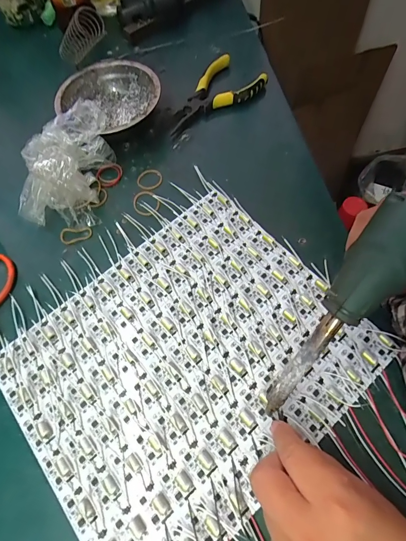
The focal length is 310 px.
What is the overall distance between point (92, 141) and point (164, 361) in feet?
0.811

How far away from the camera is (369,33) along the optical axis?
1.973 feet

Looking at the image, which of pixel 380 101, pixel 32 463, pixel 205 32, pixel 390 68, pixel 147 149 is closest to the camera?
pixel 32 463

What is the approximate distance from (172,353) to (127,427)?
70 millimetres

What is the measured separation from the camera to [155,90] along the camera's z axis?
36.9 centimetres

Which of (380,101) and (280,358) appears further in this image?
(380,101)

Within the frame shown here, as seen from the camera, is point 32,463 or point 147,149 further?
point 147,149

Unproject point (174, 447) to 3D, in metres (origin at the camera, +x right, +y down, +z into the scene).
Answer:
(-0.023, 0.144, 0.248)

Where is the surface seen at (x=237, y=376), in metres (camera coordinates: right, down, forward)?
(0.030, 0.092, 0.267)

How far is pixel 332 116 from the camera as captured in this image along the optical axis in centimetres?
85.7

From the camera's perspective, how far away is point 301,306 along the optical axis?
290 millimetres

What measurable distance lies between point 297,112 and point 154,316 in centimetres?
79.6

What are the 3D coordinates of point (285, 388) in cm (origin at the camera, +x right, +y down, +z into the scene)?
(6.1, 8.7, 22.6)

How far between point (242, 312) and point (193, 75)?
0.333 metres

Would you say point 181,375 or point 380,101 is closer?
point 181,375

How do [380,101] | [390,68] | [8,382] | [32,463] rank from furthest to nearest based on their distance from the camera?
[380,101], [390,68], [8,382], [32,463]

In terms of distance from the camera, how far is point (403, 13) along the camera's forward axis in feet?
1.802

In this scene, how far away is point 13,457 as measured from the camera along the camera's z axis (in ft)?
0.838

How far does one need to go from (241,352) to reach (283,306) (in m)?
0.061

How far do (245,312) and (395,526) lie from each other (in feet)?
0.566

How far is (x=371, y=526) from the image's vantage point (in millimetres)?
166

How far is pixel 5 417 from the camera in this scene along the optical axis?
0.270 meters

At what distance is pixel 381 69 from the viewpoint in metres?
0.702
